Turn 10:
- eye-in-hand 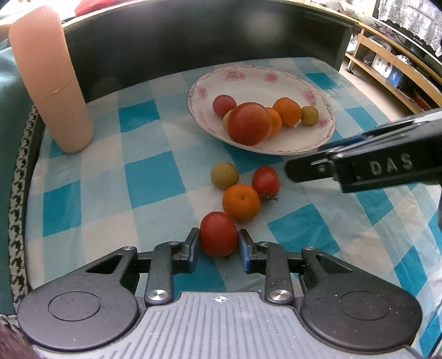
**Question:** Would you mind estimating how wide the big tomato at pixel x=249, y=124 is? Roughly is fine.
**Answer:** I'd put it at 40 millimetres.

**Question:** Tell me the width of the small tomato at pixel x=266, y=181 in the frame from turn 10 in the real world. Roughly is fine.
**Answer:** The small tomato at pixel x=266, y=181 in the frame from turn 10: about 26 millimetres.

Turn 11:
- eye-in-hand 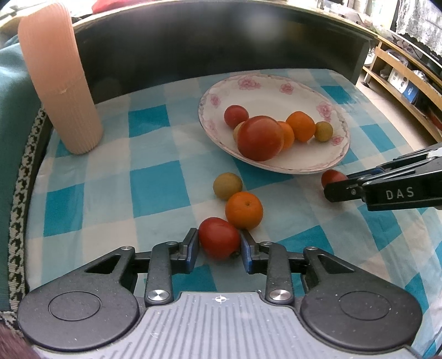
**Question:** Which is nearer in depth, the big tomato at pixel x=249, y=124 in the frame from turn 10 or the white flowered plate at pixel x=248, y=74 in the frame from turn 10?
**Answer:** The big tomato.

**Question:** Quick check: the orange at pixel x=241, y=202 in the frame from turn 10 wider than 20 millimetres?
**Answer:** yep

